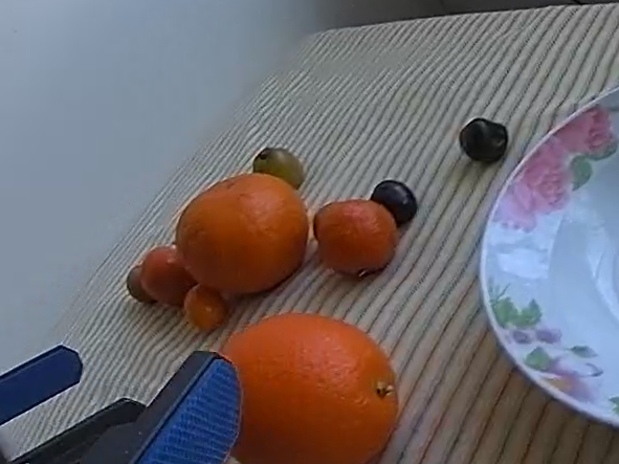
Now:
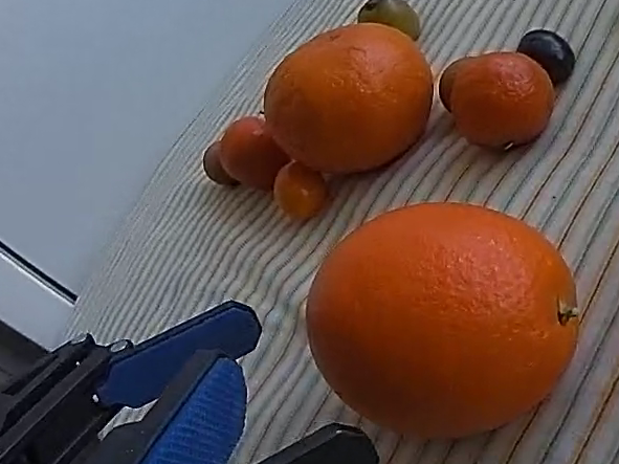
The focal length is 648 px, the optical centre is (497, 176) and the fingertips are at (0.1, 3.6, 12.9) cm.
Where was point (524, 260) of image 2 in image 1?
[350, 350]
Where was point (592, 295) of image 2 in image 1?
[416, 381]
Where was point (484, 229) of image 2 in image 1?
[323, 330]
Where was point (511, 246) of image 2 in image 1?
[342, 341]
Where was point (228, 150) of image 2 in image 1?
[147, 273]
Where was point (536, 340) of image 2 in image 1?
[358, 406]
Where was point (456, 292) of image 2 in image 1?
[301, 371]
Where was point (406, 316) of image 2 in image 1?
[266, 389]
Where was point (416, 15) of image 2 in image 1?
[300, 164]
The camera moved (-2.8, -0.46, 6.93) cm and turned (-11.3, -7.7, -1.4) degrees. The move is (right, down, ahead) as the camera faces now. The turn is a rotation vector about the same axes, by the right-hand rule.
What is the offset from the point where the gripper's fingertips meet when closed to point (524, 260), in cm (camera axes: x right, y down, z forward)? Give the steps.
In image 1: (350, 350)
Lens distortion: too large to triangulate
Depth ≈ 15.5 cm
Right of the camera = (x - centre x) * depth / focal length = (524 - 497) * 15.5 / 648 = 0.6 cm
Down from the camera = (y - centre y) * depth / focal length = (260 - 176) * 15.5 / 648 = 2.0 cm
From the fingertips = (right, down, depth) - fingertips = (0.6, 2.0, 15.5) - (0.1, 3.6, 12.9) = (0.5, -1.6, 2.6) cm
If I closed now, would that point be between the fingertips? no
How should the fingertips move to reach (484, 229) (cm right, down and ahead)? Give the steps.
In image 1: (323, 330)
Lens distortion: too large to triangulate
Depth ≈ 15.9 cm
Right of the camera = (x - centre x) * depth / focal length = (484 - 497) * 15.9 / 648 = -0.3 cm
Down from the camera = (y - centre y) * depth / focal length = (229 - 176) * 15.9 / 648 = 1.3 cm
From the fingertips = (right, down, depth) - fingertips = (-0.3, 1.3, 15.9) - (0.1, 3.6, 12.9) = (-0.4, -2.3, 3.0) cm
If I closed now, would that point be between the fingertips? no
